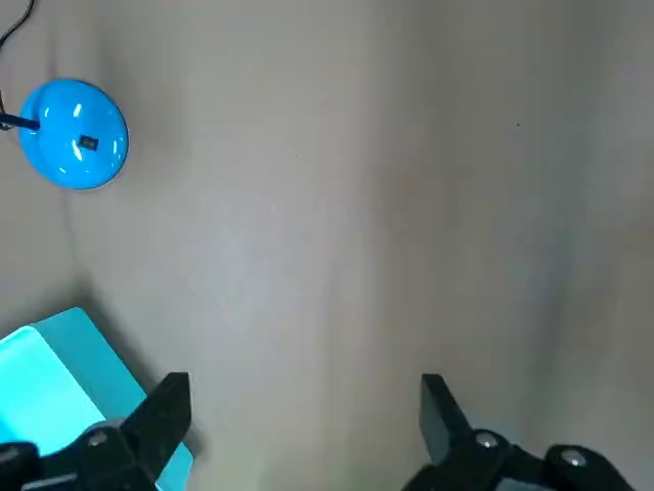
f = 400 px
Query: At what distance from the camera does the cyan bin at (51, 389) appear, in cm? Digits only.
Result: 60.0
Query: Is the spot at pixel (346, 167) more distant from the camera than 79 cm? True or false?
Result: False.
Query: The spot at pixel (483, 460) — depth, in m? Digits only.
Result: 0.088
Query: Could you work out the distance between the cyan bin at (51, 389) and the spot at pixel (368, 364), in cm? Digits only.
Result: 48.5
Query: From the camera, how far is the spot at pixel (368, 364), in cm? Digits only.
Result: 59.8
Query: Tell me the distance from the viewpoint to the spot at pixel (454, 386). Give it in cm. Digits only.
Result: 60.4
